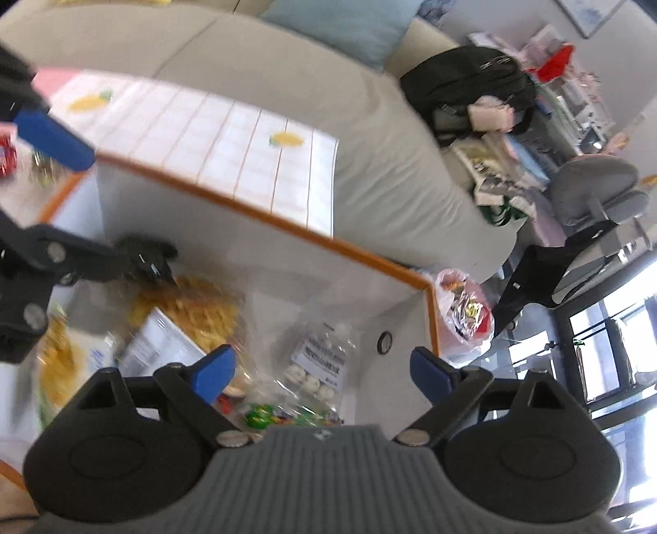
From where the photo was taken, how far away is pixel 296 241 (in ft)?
0.75

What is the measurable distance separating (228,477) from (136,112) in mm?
486

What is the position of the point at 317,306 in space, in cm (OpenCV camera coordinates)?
(-0.7, 2.9, 30.6)

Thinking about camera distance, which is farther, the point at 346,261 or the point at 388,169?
the point at 388,169

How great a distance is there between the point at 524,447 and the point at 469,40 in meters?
1.58

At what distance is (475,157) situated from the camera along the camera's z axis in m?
0.75

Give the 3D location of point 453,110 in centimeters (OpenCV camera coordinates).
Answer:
(37.0, -47.7, 73.7)

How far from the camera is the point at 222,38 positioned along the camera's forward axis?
56.0 cm

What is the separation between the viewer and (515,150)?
2.332 feet

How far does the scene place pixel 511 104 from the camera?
702 millimetres

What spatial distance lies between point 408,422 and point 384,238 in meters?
0.57

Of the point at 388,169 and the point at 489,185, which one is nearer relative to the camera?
the point at 388,169

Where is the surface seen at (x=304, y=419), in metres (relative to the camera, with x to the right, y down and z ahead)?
(-0.016, 0.121, 0.243)

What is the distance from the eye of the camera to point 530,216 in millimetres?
772

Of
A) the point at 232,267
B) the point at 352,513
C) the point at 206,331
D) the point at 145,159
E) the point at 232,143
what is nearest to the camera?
the point at 352,513

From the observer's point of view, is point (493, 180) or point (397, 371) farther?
point (493, 180)

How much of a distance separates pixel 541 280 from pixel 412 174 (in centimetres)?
65.4

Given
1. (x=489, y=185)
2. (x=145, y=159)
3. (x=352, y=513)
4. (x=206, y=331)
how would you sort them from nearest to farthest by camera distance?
(x=352, y=513), (x=206, y=331), (x=145, y=159), (x=489, y=185)

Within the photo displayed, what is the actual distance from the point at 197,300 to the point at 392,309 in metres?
0.18

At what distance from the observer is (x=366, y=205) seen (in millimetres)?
671

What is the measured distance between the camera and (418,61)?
901 mm

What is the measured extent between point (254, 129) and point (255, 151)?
58mm

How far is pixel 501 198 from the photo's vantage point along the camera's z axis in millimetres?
712
